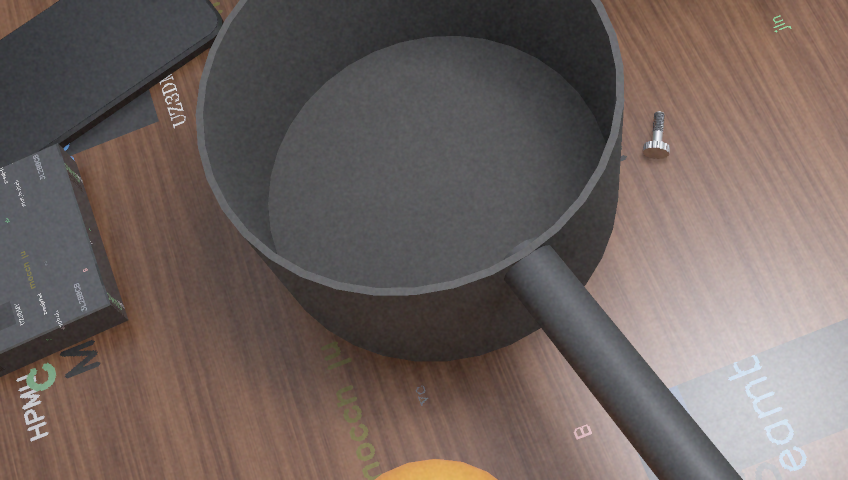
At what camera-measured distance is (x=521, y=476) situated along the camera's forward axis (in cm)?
52.3

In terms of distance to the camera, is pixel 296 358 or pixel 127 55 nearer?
pixel 296 358

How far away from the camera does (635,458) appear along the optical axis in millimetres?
519

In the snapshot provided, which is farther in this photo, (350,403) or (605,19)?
(350,403)

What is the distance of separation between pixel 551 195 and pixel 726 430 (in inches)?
5.06

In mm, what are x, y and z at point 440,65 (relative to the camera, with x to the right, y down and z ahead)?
(8, -83, 597)

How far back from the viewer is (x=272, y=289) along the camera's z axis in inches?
22.47

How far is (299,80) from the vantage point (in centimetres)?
58.4

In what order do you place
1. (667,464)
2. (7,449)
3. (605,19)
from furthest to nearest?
1. (7,449)
2. (605,19)
3. (667,464)

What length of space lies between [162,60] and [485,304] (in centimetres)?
23.1

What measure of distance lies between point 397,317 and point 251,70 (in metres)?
0.135

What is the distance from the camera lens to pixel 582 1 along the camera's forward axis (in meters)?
0.504

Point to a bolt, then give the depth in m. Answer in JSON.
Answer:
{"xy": [657, 142], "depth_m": 0.557}

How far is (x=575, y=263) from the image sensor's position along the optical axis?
20.09 inches

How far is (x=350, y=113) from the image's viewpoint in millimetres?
594

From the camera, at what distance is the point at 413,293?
45.8 cm

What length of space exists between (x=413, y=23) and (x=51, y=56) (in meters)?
0.185

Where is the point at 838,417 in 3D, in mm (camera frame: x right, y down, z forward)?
(170, 73, 513)
